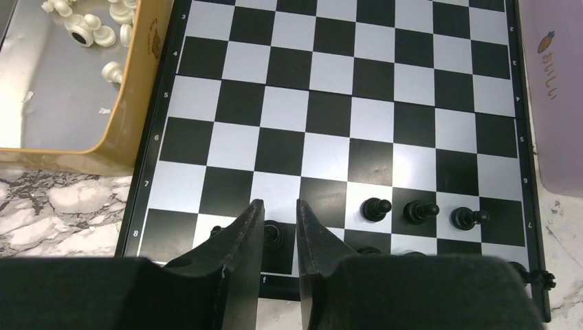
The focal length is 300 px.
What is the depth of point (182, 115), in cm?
20.4
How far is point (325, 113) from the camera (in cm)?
21.2
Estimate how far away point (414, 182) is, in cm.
20.5
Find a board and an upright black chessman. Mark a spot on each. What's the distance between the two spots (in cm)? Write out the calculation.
Board: at (385, 103), depth: about 21.8 cm
Upright black chessman: at (273, 236), depth: about 18.8 cm
Difference across the image: about 12.1 cm
Depth difference = 21.8 - 18.8 = 3.0 cm
Straight-line distance = sqrt(difference across the image^2 + depth difference^2) = sqrt(12.1^2 + 3.0^2) = 12.5 cm
